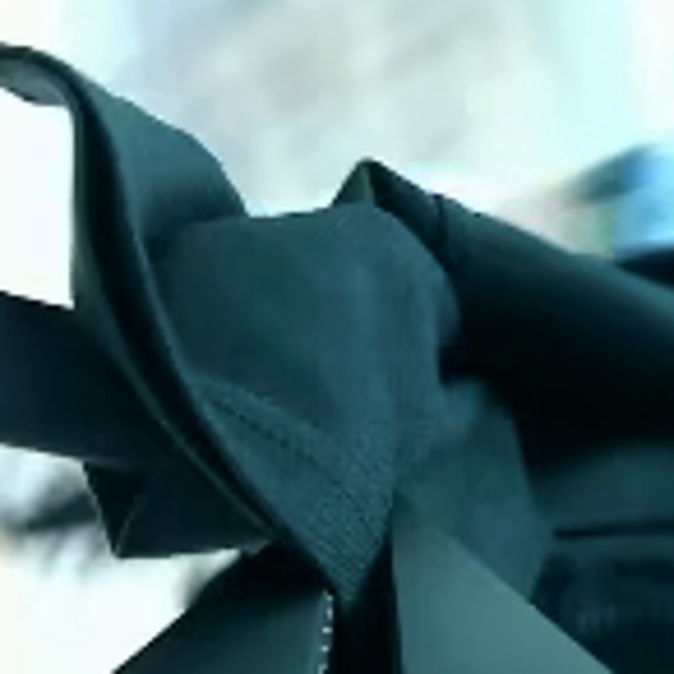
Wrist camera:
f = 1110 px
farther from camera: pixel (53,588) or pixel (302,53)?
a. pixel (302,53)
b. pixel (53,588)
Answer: a
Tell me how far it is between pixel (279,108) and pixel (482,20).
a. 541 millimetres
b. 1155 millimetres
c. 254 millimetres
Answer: c
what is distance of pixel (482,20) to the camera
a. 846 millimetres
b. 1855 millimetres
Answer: a
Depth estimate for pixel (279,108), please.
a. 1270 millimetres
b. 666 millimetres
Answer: b
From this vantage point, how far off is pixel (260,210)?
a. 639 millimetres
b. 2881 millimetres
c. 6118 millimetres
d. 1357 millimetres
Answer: a
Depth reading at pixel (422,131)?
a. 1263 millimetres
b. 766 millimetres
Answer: b
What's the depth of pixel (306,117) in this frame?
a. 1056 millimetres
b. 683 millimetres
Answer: b
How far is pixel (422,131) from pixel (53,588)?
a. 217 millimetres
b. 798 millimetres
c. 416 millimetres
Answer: c
